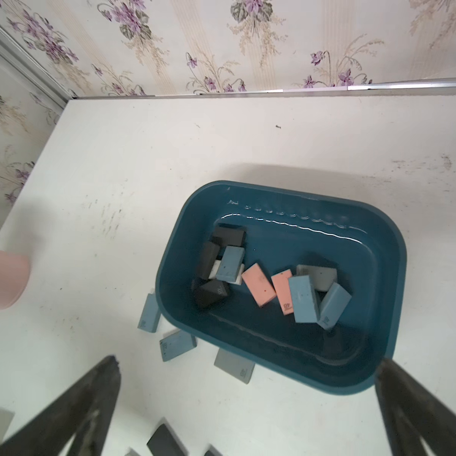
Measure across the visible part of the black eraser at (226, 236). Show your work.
Real size ≈ 4.6 cm
Edge pixels: (211, 235), (244, 239)
Apparent size = √((244 - 211)² + (239 - 235)²) = 33 px
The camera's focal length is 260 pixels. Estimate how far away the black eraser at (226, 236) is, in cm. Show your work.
Distance from the camera = focal length × real size / apparent size = 260 × 4.6 / 33 = 36.2 cm
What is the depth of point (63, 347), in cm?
38.2
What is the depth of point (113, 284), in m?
0.393
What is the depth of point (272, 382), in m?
0.282
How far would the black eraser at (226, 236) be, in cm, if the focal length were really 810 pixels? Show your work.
Distance from the camera = focal length × real size / apparent size = 810 × 4.6 / 33 = 112.9 cm
